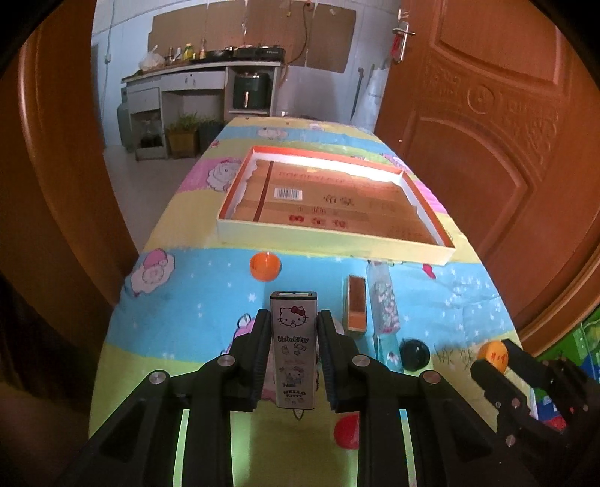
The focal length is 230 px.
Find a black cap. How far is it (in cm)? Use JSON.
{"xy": [414, 354], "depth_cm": 17.6}
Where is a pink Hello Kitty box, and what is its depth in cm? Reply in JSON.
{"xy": [293, 348], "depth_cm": 11.9}
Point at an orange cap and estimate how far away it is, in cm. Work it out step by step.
Location: (265, 266)
Endpoints: (249, 267), (281, 267)
Size in the image = 281 - 249 = 32 px
Real size ≈ 3.2 cm
Depth = focal length * real size / size in the image = 230 * 3.2 / 32 = 23.0 cm
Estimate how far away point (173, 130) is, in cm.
139.8
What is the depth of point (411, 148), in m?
0.683
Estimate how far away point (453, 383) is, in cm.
16.5
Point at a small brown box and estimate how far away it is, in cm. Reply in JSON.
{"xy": [356, 307], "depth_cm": 20.0}
